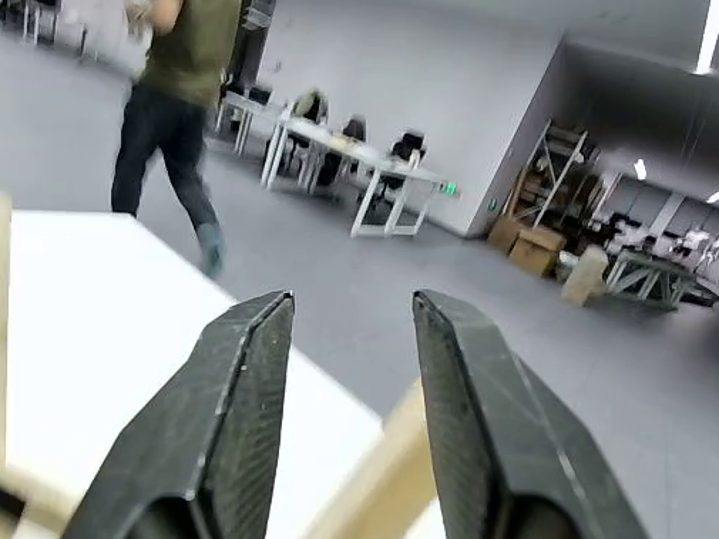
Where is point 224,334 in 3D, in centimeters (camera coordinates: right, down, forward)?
(-2.3, 1.1, 7.3)

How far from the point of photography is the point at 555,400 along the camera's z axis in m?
0.061

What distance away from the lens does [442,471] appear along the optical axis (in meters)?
0.074

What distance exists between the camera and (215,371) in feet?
0.216

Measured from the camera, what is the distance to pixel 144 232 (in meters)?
0.724

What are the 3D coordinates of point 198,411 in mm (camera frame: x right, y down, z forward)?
(-22, 20, 60)

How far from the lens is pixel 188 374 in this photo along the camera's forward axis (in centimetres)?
6.6

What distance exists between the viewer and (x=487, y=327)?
0.073m

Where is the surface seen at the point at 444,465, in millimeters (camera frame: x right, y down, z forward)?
(14, 33, 73)

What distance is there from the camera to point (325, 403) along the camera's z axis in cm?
49.5

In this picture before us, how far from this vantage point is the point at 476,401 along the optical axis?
0.199 feet

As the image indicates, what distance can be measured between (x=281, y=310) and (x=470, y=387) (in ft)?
0.137

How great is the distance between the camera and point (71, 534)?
5.1 centimetres
